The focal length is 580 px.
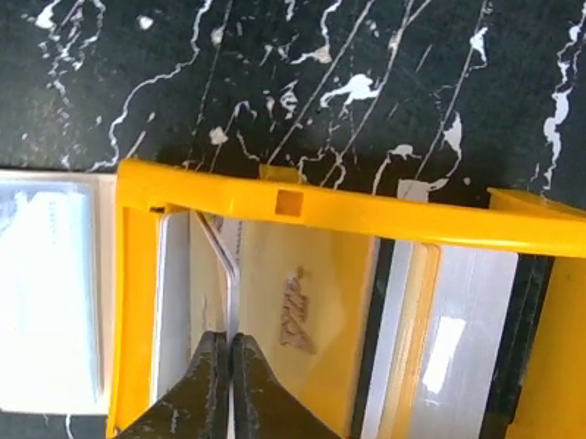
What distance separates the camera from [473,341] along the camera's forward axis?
0.212m

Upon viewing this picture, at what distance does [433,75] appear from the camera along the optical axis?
0.746ft

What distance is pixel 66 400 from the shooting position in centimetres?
22.9

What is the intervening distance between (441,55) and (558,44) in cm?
4.4

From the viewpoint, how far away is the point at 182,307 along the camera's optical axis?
195mm

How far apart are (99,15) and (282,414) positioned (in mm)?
177

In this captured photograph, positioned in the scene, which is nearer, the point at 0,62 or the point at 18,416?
the point at 0,62

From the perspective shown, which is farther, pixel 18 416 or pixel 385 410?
pixel 18 416

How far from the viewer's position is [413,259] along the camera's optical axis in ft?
0.674

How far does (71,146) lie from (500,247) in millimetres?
158

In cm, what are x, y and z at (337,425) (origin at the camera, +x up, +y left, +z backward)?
(-7.7, -1.7, -21.2)

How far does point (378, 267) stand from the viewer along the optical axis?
210mm

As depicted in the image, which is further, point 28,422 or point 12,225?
point 28,422

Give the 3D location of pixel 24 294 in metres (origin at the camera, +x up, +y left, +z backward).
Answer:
(-0.029, 0.107, -0.218)

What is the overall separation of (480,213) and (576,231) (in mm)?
25

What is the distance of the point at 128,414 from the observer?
0.201 m

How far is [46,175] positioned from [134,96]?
0.046 m

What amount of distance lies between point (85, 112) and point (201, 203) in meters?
0.088

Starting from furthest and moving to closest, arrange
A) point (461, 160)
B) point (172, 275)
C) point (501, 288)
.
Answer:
point (461, 160)
point (501, 288)
point (172, 275)

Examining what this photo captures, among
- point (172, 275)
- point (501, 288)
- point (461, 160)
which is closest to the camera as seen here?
point (172, 275)

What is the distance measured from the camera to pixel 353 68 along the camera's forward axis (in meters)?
0.224

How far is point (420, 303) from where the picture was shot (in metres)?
0.208

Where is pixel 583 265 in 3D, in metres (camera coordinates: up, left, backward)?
(-0.016, -0.101, -0.208)
